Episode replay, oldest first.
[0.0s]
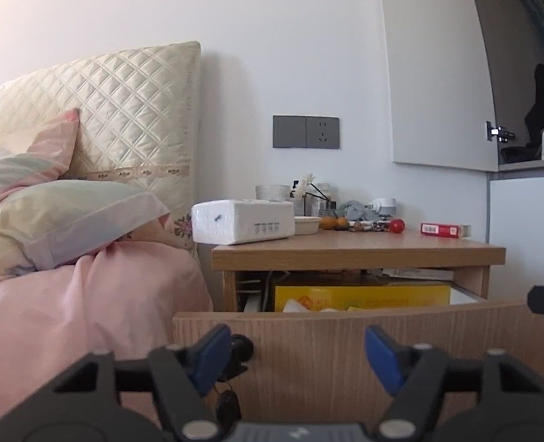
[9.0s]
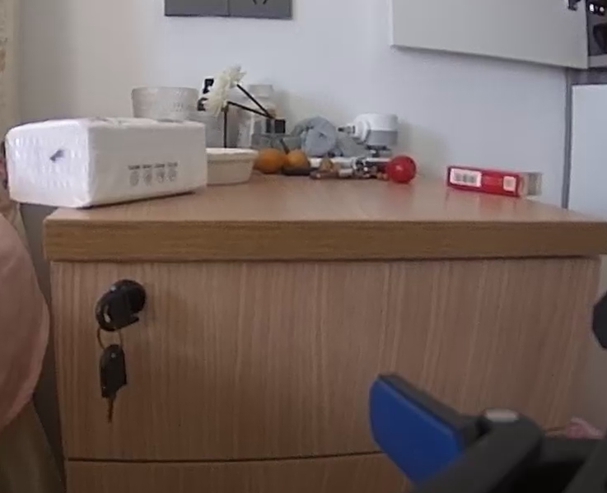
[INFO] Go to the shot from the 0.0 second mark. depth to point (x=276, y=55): 0.826 metres
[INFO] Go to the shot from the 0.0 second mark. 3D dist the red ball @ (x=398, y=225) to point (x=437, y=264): 0.241 metres
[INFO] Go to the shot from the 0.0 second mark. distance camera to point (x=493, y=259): 0.384 metres
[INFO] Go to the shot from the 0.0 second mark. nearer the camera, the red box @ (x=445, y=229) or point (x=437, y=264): point (x=437, y=264)
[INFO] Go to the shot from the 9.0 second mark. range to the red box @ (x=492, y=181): 0.559 metres
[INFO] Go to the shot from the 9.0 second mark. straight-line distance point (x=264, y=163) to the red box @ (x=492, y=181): 0.258 metres
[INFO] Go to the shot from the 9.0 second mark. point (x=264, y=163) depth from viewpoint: 0.683 metres
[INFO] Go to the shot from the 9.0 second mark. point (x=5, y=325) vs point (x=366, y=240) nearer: point (x=366, y=240)
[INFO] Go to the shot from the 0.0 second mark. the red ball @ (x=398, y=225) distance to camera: 0.620 metres
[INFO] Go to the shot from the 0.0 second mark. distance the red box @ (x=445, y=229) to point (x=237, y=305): 0.381 metres
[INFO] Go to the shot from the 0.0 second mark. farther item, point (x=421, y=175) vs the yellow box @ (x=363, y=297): point (x=421, y=175)
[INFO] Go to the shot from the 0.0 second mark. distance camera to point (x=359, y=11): 0.823 metres
